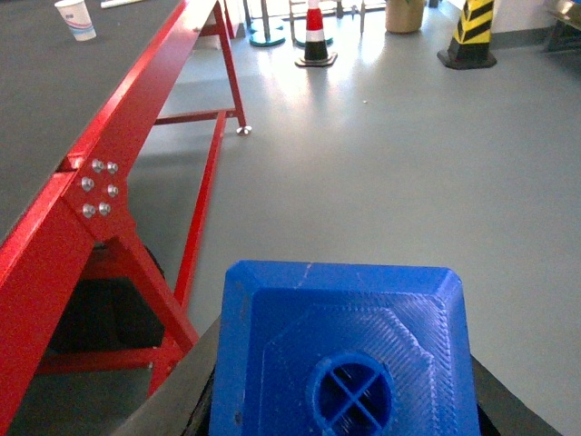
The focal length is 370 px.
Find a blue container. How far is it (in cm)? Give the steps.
Location: (333, 350)
Opposite edges: (219, 348), (468, 348)
Size in the image = 468 - 219 = 249 px
Actual size ≈ 4.5 cm
Depth = focal length · actual size / size in the image = 370 · 4.5 / 249 = 6.7 cm
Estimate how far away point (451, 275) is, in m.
0.07
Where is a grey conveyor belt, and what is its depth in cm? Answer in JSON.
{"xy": [61, 94], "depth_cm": 72.6}
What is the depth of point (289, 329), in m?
0.06
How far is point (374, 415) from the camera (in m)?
0.06
